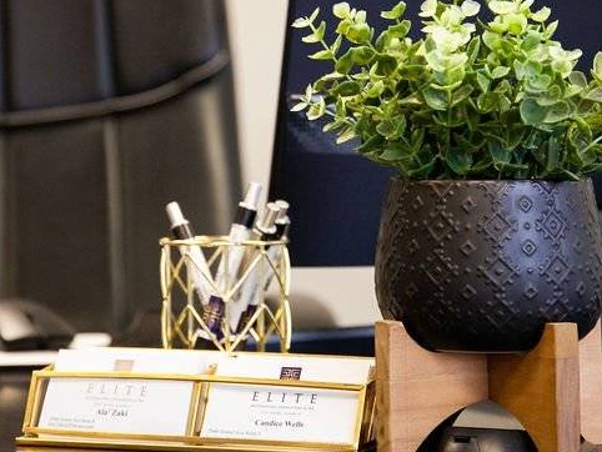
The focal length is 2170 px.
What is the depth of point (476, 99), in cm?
124.8
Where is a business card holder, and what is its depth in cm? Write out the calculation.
Position in the image: (196, 417)
Opposite edges: (24, 415), (372, 423)
Apparent size = sqrt((372 - 24)**2 + (423 - 415)**2) = 348 px
True size ~ 20.3 cm
Depth = focal length * true size / apparent size = 2170 * 20.3 / 348 = 126.6 cm
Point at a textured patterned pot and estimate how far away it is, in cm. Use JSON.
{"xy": [488, 259], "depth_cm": 123.5}
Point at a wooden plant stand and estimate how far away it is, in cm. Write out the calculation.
Position in the image: (496, 378)
Opposite edges: (376, 391), (601, 391)
Apparent size = 601 - 376 = 225 px
True size ~ 12.9 cm
Depth = focal length * true size / apparent size = 2170 * 12.9 / 225 = 124.4 cm
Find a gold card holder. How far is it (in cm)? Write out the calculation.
Position in the image: (194, 418)
Opposite edges: (28, 408), (372, 416)
Apparent size = sqrt((372 - 28)**2 + (416 - 408)**2) = 344 px
True size ~ 20.2 cm
Depth = focal length * true size / apparent size = 2170 * 20.2 / 344 = 127.4 cm
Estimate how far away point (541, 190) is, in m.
1.249
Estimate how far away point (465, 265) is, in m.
1.236
